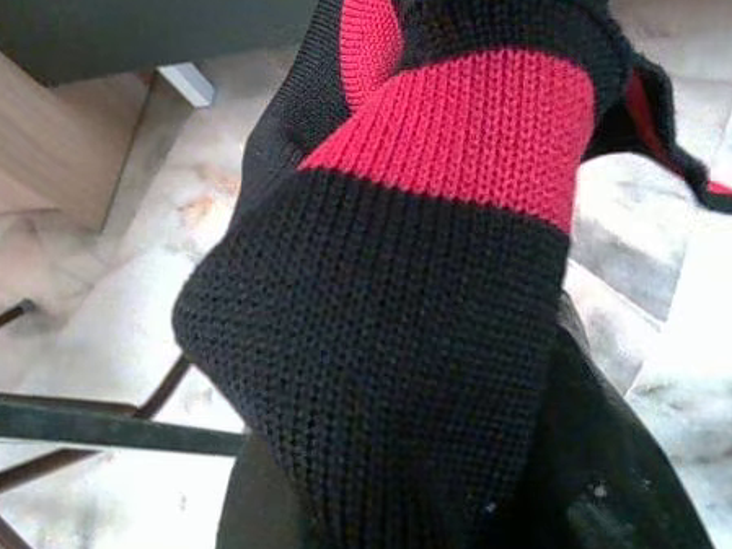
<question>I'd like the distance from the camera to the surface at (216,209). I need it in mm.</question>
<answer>Roughly 1103 mm</answer>
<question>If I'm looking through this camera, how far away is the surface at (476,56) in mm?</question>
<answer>Roughly 60 mm</answer>
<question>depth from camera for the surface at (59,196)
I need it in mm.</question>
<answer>Roughly 1092 mm</answer>
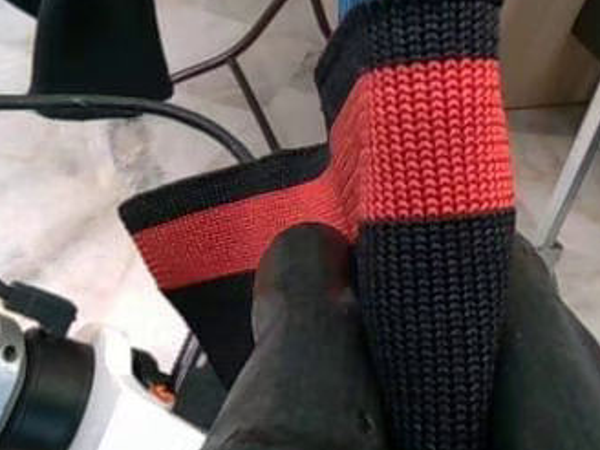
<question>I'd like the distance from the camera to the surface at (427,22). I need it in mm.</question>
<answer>Roughly 62 mm</answer>
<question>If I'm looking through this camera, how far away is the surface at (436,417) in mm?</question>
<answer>Roughly 62 mm</answer>
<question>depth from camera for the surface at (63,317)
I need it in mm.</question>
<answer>Roughly 312 mm</answer>
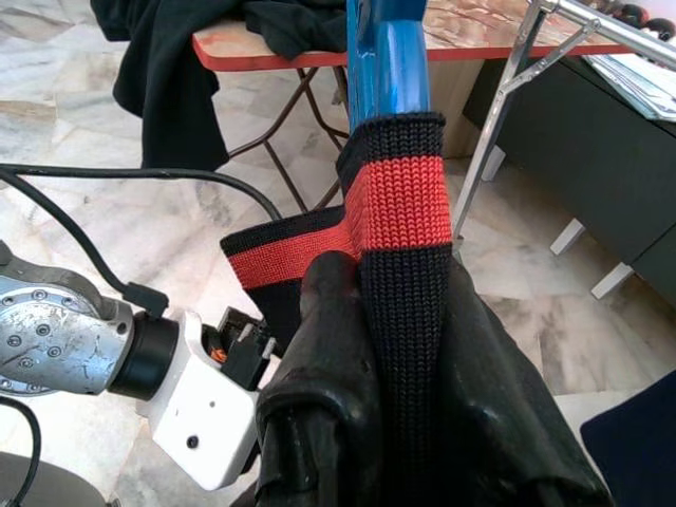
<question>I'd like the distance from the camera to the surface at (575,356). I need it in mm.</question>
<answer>Roughly 1162 mm</answer>
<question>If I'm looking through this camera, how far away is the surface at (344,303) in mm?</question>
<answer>Roughly 67 mm</answer>
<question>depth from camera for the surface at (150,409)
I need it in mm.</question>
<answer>Roughly 259 mm</answer>
